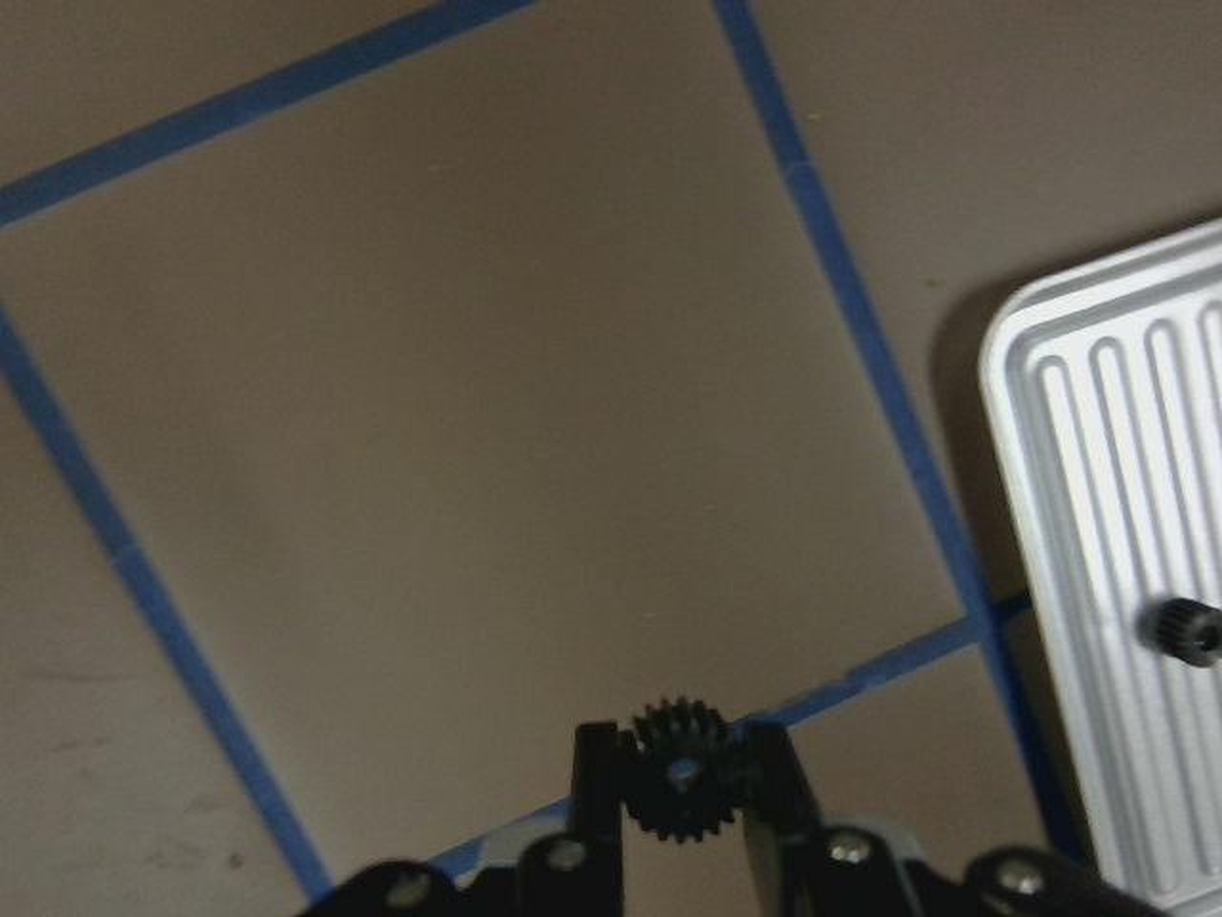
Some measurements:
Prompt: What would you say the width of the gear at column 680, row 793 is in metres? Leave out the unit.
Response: 0.017

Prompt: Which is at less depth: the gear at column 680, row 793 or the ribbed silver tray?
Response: gear

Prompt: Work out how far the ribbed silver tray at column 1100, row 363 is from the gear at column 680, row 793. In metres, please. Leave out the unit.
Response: 0.229

